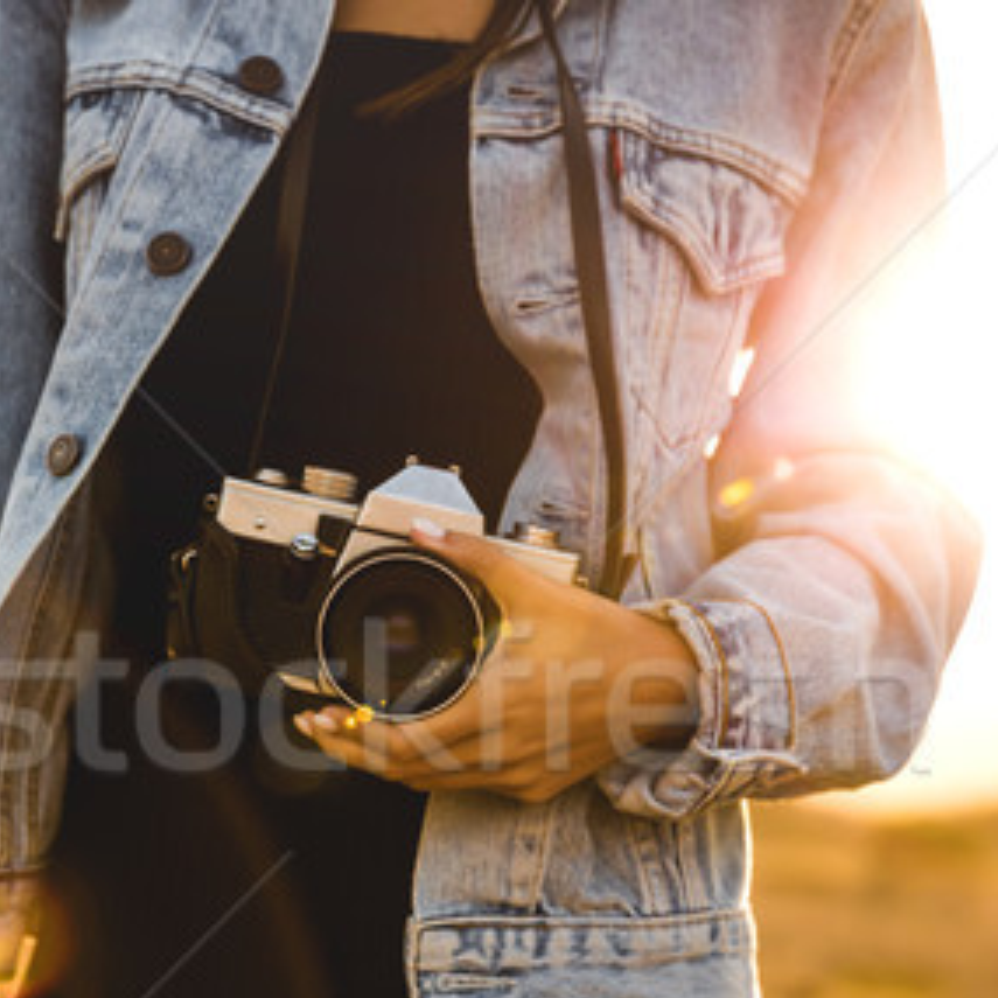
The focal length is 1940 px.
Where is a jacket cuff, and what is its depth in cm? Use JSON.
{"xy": [726, 716], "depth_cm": 65.6}
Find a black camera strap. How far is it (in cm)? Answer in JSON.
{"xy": [285, 257], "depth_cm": 69.2}
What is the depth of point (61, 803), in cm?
73.6
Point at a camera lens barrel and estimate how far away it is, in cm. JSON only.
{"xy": [400, 635], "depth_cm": 65.6}
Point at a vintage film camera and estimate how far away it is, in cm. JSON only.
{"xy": [344, 590], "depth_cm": 65.5}
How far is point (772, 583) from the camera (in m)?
0.675
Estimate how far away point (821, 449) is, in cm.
72.4
